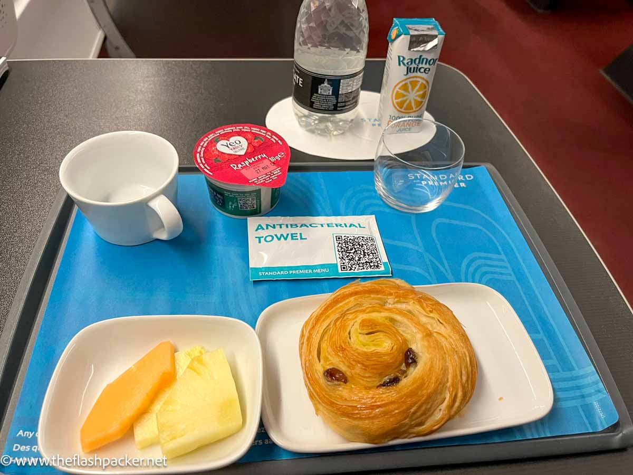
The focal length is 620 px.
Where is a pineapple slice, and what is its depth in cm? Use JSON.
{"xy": [199, 406], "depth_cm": 33.9}
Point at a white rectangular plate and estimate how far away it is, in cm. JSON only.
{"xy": [491, 397], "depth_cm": 37.6}
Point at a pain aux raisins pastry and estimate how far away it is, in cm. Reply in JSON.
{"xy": [386, 362], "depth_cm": 35.1}
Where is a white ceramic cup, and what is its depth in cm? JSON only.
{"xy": [125, 186], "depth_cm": 46.2}
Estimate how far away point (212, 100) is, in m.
0.58
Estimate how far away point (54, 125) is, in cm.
54.3
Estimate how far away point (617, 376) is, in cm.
40.4
